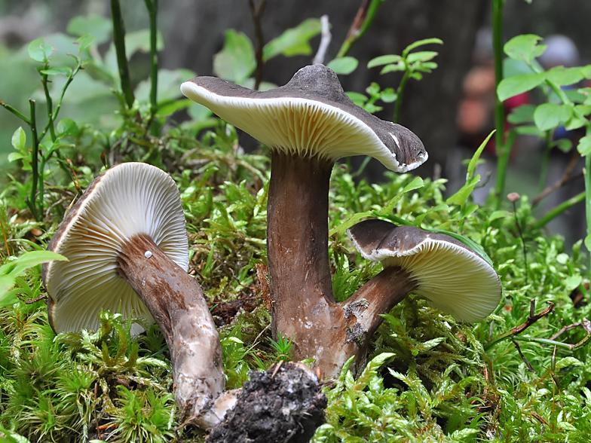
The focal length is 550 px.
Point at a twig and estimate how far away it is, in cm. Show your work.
Location: (33, 162)
Opposite edges: (32, 99), (38, 221)
Size in the image = sqrt((38 - 32)^2 + (221 - 99)^2) = 122 px
Actual size ≈ 4.1 cm
Depth = focal length * actual size / size in the image = 550 * 4.1 / 122 = 18.5 cm
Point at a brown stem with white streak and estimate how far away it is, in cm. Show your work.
Location: (312, 271)
Opposite edges: (276, 151), (353, 368)
Size in the image = sqrt((353 - 276)^2 + (368 - 151)^2) = 230 px
Actual size ≈ 6.6 cm
Depth = focal length * actual size / size in the image = 550 * 6.6 / 230 = 15.8 cm
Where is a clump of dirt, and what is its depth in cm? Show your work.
Location: (274, 408)
Opposite edges: (206, 440), (318, 387)
Size in the image = sqrt((318 - 206)^2 + (440 - 387)^2) = 124 px
Actual size ≈ 2.8 cm
Depth = focal length * actual size / size in the image = 550 * 2.8 / 124 = 12.4 cm
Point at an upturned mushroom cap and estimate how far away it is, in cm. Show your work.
Location: (310, 118)
Opposite edges: (183, 84), (425, 152)
Size in the image = sqrt((425 - 183)^2 + (152 - 84)^2) = 251 px
Actual size ≈ 6.5 cm
Depth = focal length * actual size / size in the image = 550 * 6.5 / 251 = 14.2 cm
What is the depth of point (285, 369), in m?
0.130
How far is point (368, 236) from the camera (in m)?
0.158
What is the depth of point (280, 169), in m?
0.162
